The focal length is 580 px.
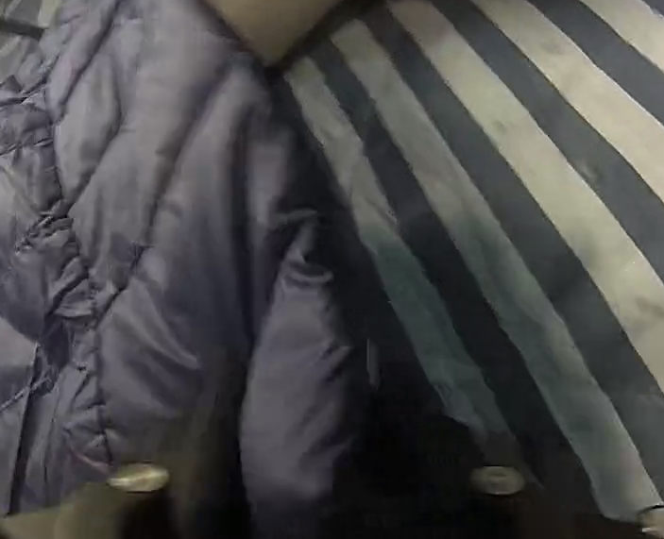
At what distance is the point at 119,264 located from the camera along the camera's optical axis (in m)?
0.18

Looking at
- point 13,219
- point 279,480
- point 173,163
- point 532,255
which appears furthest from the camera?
point 13,219

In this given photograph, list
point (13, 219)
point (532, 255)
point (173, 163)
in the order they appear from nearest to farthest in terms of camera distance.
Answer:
point (532, 255), point (173, 163), point (13, 219)

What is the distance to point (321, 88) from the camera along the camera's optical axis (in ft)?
0.61

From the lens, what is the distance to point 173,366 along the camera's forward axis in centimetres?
15.8

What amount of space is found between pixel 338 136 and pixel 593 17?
8.4 centimetres

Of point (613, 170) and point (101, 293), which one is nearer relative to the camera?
point (613, 170)

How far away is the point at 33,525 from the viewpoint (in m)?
0.07

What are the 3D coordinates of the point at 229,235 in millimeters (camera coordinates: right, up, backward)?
(-27, 9, -152)

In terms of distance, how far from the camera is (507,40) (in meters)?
0.14

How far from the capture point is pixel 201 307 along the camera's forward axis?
0.15 m

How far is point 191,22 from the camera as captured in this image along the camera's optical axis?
165mm

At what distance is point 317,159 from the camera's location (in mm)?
176

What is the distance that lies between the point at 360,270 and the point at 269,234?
27 millimetres

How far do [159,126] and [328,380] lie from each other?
0.344 feet

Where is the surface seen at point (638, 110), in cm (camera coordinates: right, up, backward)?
(7.1, 3.5, -11.7)

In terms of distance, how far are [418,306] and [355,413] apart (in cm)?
4.1

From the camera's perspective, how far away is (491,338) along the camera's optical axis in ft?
0.41

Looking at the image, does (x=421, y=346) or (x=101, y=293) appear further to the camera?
(x=101, y=293)

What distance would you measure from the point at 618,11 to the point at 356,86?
3.30 inches

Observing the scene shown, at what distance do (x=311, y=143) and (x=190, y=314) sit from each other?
6.7cm

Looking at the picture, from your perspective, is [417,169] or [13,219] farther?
[13,219]

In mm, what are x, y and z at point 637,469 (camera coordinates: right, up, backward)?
(60, -41, -99)
